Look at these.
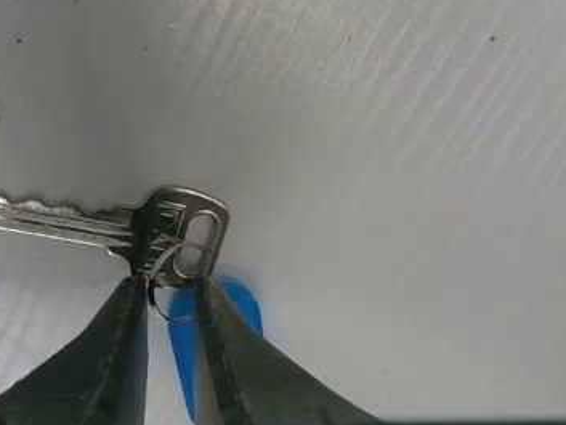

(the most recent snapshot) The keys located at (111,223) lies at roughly 14.8 centimeters from the camera.
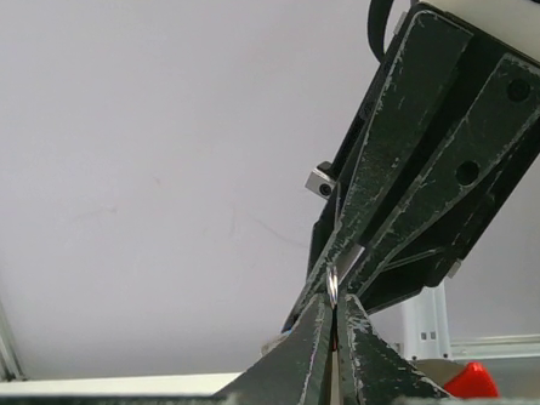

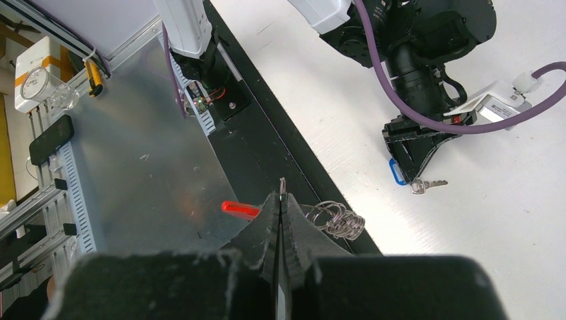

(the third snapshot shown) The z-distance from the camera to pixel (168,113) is 64.9 centimeters.
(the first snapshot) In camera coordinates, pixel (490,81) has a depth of 15.8 centimeters.
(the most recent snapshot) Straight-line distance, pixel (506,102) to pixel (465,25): 9.6 centimeters.
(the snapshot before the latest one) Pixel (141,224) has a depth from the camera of 88.9 centimeters.
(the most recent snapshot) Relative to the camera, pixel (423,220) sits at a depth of 42.8 centimeters.
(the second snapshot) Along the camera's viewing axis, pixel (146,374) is 98.3 centimeters out.
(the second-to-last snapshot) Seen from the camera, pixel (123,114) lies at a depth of 83.2 centimeters.
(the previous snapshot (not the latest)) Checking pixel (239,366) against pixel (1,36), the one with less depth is pixel (1,36).
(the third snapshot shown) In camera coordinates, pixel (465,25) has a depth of 28.0 centimeters.
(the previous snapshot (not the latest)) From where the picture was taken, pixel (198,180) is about 84.8 centimeters away.
